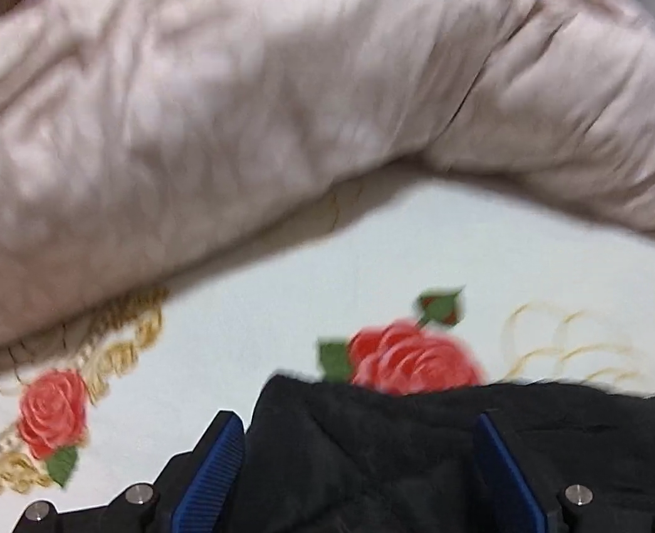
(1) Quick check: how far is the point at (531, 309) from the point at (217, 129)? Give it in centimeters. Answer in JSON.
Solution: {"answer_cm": 25.5}
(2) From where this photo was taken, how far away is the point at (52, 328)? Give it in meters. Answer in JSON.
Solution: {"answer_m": 0.237}
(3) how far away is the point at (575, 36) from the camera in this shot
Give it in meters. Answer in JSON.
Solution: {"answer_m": 0.277}
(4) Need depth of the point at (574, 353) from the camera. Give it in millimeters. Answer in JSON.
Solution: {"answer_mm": 238}
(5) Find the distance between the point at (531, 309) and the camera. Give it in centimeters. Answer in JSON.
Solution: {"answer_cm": 26.6}
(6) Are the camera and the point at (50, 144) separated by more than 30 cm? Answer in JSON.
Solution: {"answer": false}
